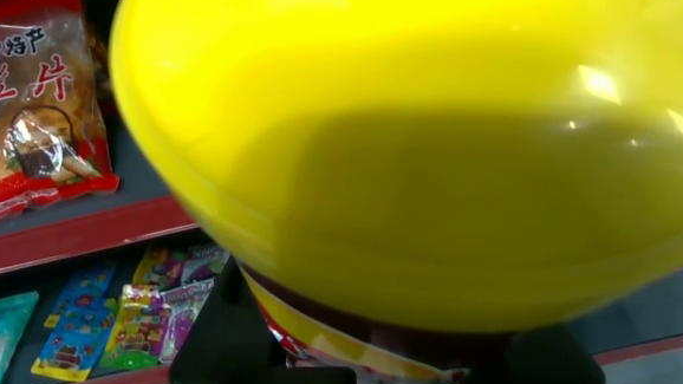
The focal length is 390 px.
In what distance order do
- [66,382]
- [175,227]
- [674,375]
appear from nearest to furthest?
[175,227]
[66,382]
[674,375]

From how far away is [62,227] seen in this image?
361 millimetres

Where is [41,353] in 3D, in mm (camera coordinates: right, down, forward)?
(-547, 296, 681)

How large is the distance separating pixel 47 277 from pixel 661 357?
4.875 ft

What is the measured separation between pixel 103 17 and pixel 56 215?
11.26 inches

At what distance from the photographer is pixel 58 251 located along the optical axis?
366 mm

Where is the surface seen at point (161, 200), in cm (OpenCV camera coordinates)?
(-16.6, 0.8, 35.2)

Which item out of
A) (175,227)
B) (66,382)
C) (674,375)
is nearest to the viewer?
(175,227)

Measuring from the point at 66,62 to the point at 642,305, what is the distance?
1286mm

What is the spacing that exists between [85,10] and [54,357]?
0.601 metres

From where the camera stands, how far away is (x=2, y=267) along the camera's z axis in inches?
14.71

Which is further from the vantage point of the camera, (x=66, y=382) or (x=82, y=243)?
(x=66, y=382)

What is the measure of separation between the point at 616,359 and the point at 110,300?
3.863ft

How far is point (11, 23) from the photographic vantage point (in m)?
0.402

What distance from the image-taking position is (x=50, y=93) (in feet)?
1.241

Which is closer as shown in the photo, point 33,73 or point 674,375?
point 33,73

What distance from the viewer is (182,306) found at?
2.277ft

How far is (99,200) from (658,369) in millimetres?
1288

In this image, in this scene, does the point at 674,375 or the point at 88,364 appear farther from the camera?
the point at 674,375

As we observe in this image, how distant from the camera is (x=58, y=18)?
1.342 ft

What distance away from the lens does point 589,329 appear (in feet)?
3.077

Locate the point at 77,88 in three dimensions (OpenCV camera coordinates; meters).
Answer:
(-0.274, -0.108, 0.394)

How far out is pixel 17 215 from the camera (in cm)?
37.6
